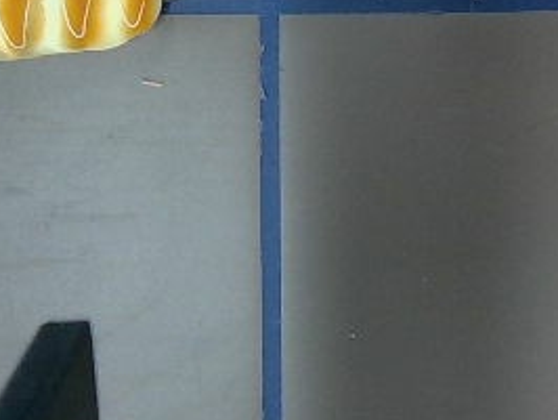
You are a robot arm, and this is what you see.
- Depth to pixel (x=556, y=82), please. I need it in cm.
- 45.8 centimetres
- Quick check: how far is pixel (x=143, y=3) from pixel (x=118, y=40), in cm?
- 2.1 centimetres
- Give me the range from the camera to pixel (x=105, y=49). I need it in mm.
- 444 millimetres
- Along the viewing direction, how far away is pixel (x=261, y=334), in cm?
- 49.3 centimetres
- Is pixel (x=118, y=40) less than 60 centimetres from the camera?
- yes
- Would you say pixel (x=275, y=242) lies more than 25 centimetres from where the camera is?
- yes
